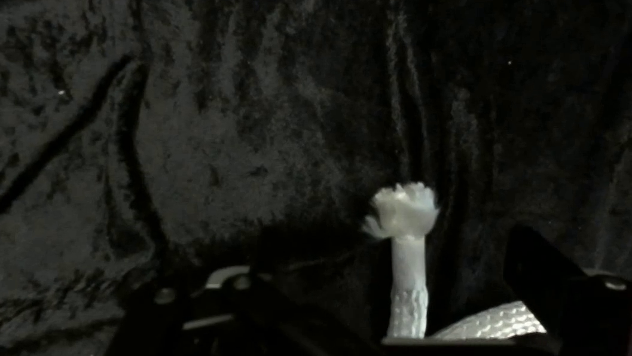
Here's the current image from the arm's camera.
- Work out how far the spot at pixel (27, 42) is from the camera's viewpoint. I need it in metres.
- 0.176 m.
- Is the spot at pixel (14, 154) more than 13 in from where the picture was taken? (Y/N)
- N.
